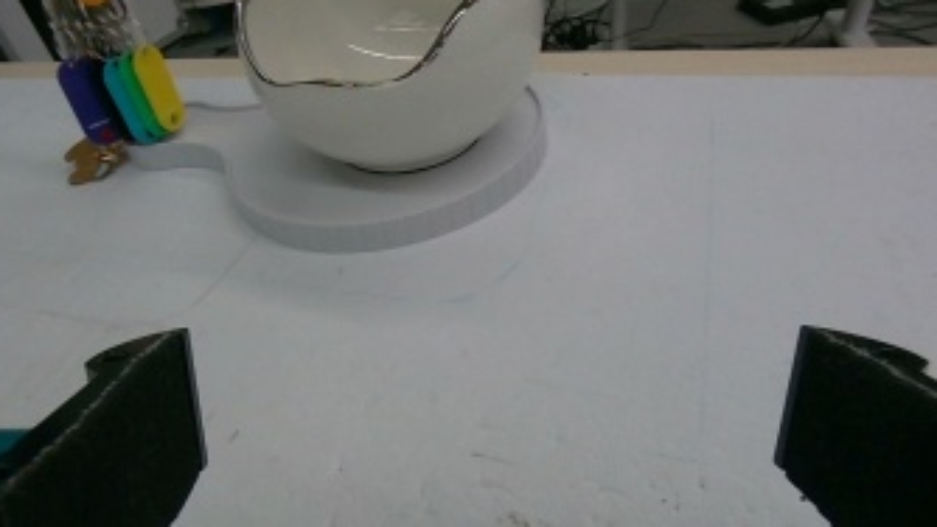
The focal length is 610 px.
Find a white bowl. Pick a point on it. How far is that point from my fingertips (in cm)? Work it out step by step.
Where the fingertips would meet: pixel (471, 362), depth: about 11.2 cm
White bowl: pixel (408, 110), depth: about 23.8 cm
Ahead = object depth - fingertip depth = 23.8 - 11.2 = 12.6 cm
Right of the fingertips: about -1.5 cm
Down from the fingertips: about -9.1 cm
Straight-line distance = sqrt(ahead^2 + right^2 + down^2) = sqrt(12.6^2 + (-1.5)^2 + (-9.1)^2) = 15.6 cm
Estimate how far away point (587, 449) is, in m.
0.185
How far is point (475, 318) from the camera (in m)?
0.233
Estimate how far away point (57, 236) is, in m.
0.326
